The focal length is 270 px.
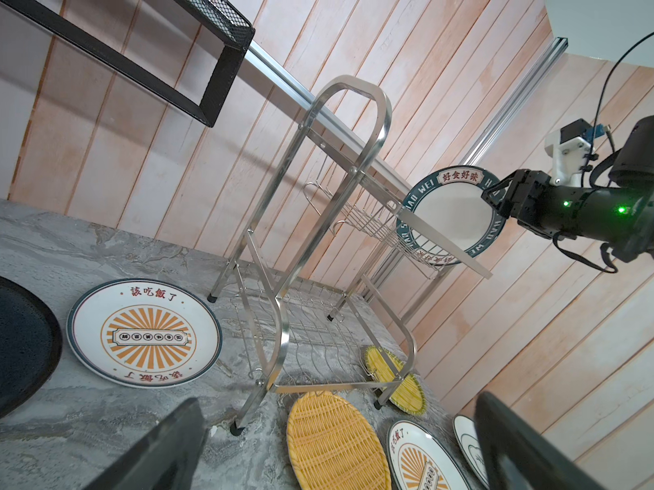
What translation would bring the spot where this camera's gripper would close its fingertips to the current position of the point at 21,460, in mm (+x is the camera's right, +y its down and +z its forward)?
(-254, 112, 137)

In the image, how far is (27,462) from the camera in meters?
0.231

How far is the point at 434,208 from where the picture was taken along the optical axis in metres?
0.558

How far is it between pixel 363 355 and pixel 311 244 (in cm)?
44.2

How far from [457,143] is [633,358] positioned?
0.655m

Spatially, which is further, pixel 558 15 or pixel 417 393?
pixel 558 15

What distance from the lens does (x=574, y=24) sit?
2.333ft

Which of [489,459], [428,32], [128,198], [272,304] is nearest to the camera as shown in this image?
[489,459]

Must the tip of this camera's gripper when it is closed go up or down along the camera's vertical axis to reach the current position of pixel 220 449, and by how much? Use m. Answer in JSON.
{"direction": "down", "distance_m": 0.172}

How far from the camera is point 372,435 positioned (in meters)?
0.445

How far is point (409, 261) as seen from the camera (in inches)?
38.32

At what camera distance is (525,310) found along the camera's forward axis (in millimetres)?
706

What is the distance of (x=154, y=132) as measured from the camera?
0.498 meters

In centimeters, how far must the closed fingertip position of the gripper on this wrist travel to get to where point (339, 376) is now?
50.1

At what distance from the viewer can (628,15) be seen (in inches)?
23.52

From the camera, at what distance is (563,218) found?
0.336 meters

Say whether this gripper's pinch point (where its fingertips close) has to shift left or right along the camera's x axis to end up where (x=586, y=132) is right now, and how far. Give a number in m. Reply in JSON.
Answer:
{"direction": "right", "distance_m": 0.356}

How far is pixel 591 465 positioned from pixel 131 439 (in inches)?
33.59

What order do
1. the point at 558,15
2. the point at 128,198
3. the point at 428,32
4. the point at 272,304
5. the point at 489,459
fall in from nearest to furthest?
the point at 489,459, the point at 272,304, the point at 128,198, the point at 428,32, the point at 558,15

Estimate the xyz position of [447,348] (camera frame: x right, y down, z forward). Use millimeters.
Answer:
(368, 296, 814)

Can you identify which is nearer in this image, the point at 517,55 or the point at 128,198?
the point at 128,198

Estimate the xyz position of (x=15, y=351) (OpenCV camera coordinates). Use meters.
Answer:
(-0.306, 0.098, 0.279)

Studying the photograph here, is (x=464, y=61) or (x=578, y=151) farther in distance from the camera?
(x=464, y=61)

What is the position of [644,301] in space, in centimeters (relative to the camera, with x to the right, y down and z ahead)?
(69.1, 11.4, 56.6)

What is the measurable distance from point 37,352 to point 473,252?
0.580m

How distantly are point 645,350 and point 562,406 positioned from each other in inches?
7.85

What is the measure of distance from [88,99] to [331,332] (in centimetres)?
59.8
